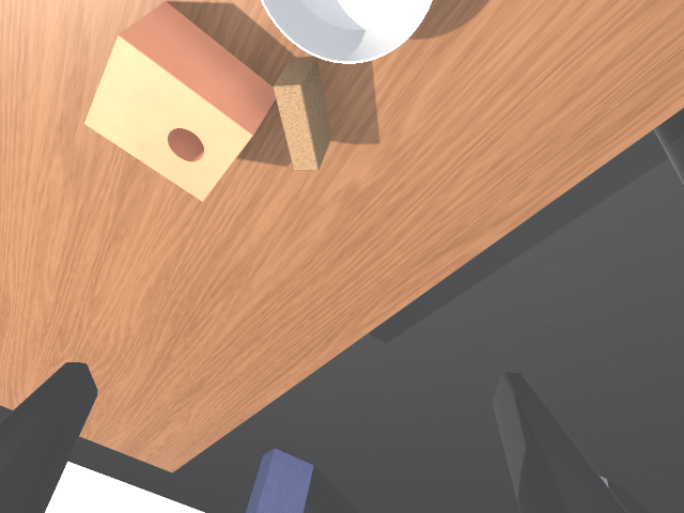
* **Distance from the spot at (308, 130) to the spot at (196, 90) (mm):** 75
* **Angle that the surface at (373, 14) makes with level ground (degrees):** 0
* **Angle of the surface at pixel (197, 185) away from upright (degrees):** 90
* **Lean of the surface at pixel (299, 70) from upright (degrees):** 0
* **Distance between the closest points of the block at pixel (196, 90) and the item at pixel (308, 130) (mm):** 15
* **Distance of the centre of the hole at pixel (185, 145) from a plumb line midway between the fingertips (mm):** 150
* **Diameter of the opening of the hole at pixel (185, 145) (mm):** 26
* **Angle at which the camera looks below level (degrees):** 44
